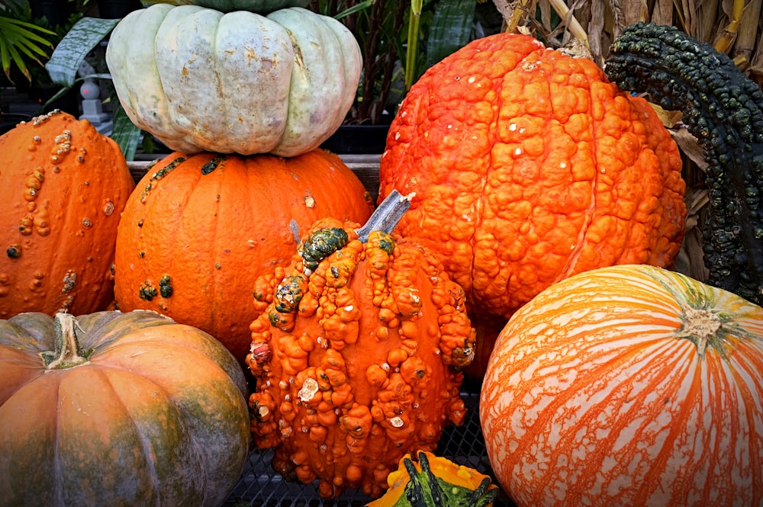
Query: How much is the width of the gourd stem near (386, 215), in cm? Leave out the unit.
Result: 2.5
Query: Camera-to-gourd stem near (386, 215) range, in cm? Leave out the unit.
Result: 77.6
